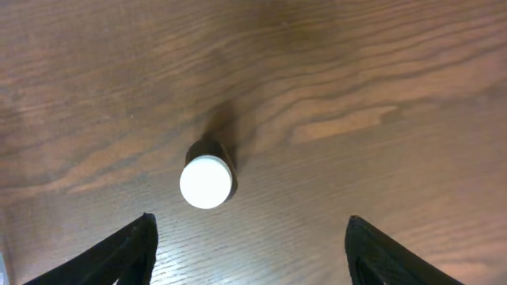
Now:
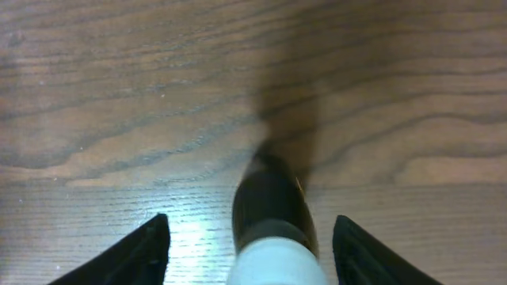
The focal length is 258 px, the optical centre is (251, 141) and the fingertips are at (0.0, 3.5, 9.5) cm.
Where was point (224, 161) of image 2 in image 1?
[180, 152]
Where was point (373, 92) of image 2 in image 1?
[264, 91]
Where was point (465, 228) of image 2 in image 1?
[336, 164]
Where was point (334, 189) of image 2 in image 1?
[255, 156]
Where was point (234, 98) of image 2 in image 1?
[180, 110]
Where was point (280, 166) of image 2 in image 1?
[216, 147]
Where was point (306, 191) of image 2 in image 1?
[236, 161]
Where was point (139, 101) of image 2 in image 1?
[115, 123]
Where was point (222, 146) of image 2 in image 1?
[177, 142]
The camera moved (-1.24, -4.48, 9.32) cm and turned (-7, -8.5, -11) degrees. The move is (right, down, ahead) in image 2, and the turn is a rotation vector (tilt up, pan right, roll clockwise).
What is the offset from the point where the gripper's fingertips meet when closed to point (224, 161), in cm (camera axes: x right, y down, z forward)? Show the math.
Same point in image 1: (180, 152)
Lens distortion: small
Corrected for the turn = (180, 152) rotated by (7, 8.5, 11) degrees = (222, 111)
Parallax in y = 111 - 161 = -50 px
Pixels from centre = 111 - 141 = -30 px
Depth = (focal length · move down - pixels from centre · move ahead) / parallax = (258 · (-4.48) - (-30) · 9.32) / (-50) = (-1155.84 - (-279.6)) / (-50) = -876.24 / (-50) = 17.5 cm
Right of the camera = (x - centre x) · depth / focal length = (224 - 251) · 17.5 / 258 = -1.8 cm
Down from the camera = (y - centre y) · depth / focal length = (161 - 141) · 17.5 / 258 = 1.4 cm
From the fingertips = (right, down, depth) - fingertips = (-1.8, 1.4, 17.5) - (0.0, 3.5, 9.5) = (-1.8, -2.1, 8.0) cm
Would closing now pinch that exact spot? no
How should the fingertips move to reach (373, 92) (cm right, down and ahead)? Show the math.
Same point in image 1: (264, 91)
Lens distortion: small
Corrected for the turn = (264, 91) rotated by (7, 8.5, 11) degrees = (317, 63)
Parallax in x = 317 - 373 = -56 px
Pixels from centre = 317 - 251 = 66 px
Depth = (focal length · move right - pixels from centre · move ahead) / parallax = (258 · (-1.24) - 66 · 9.32) / (-56) = (-319.92 - 615.12) / (-56) = -935.04 / (-56) = 16.7 cm
Right of the camera = (x - centre x) · depth / focal length = (373 - 251) · 16.7 / 258 = 7.9 cm
Down from the camera = (y - centre y) · depth / focal length = (92 - 141) · 16.7 / 258 = -3.2 cm
From the fingertips = (right, down, depth) - fingertips = (7.9, -3.2, 16.7) - (0.0, 3.5, 9.5) = (7.9, -6.7, 7.2) cm
Would closing now pinch that exact spot? no
